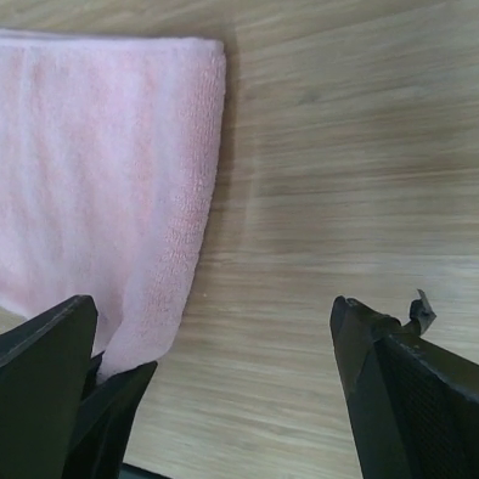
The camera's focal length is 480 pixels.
Operator: what's the forward distance to the large plain salmon-pink terry towel at x=33, y=169 from the fingertips along the gripper's axis
Tell me briefly.
Robot: Approximately 14.2 centimetres.
Operator: Sideways, where's the large plain salmon-pink terry towel at x=33, y=169 compared to the fingertips? Reply in plain English.
Robot: Roughly 11.3 centimetres left for the large plain salmon-pink terry towel at x=33, y=169.
